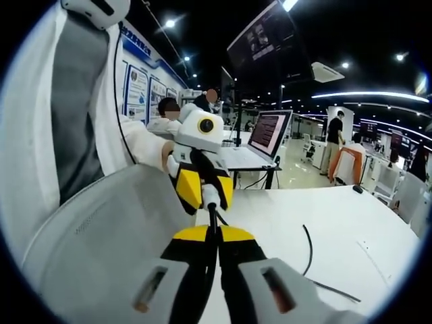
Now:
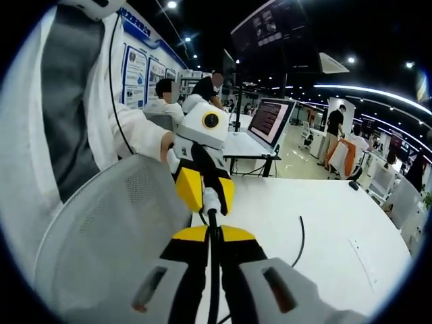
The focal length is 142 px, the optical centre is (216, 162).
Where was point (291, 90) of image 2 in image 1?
[290, 103]
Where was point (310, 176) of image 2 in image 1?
[314, 186]
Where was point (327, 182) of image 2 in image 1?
[329, 189]
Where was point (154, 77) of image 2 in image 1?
[156, 96]
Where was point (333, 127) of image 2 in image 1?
[333, 135]
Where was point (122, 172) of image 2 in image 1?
[125, 179]
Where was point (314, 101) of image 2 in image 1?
[314, 113]
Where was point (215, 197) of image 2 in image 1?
[215, 193]
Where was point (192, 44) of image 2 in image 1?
[191, 63]
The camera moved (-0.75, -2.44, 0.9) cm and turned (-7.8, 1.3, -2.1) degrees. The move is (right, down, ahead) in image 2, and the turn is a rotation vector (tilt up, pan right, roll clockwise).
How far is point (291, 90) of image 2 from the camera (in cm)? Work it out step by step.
In image 1: (290, 103)
Lens distortion: too large to triangulate
Depth ≈ 465.1 cm
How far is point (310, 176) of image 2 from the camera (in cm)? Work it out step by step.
In image 1: (314, 186)
Lens distortion: too large to triangulate
Depth ≈ 228.4 cm
